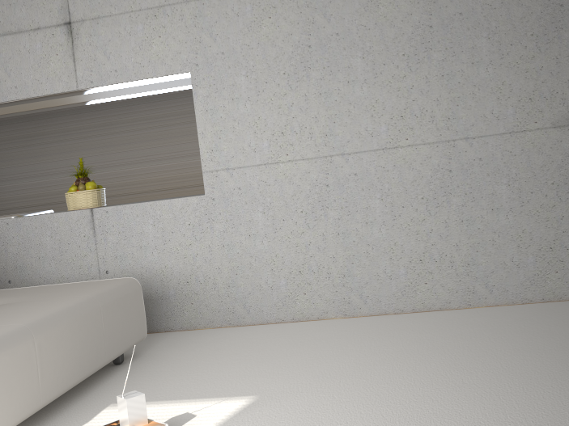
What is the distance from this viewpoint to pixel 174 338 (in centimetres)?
529

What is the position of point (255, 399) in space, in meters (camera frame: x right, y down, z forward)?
(-0.15, 0.92, 3.62)

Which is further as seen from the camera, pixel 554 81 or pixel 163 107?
pixel 163 107

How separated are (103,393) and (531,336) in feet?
8.01

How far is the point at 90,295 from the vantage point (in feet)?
14.0

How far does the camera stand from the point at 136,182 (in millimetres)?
9833

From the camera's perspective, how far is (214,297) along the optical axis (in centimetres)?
548

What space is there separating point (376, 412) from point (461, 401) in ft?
1.24

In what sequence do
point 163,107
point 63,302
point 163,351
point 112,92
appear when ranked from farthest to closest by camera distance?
point 163,107, point 112,92, point 163,351, point 63,302

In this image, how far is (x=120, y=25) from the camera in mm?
5458

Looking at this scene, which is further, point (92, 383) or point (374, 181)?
point (374, 181)

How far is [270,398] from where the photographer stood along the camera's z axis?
360cm

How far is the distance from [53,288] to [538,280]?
10.9 feet

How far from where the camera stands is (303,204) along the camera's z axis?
5.32m

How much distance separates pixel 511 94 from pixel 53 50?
11.5 ft

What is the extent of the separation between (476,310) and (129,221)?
2646mm

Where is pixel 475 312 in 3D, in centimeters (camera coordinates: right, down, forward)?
(129, 67, 501)

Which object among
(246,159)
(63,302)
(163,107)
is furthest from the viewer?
(163,107)

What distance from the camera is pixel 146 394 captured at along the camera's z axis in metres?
3.93

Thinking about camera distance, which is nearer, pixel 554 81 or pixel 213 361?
pixel 213 361

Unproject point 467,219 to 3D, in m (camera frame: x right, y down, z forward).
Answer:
(1.28, 0.04, 5.13)

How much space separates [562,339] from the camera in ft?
13.4

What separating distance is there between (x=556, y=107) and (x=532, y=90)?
0.19m
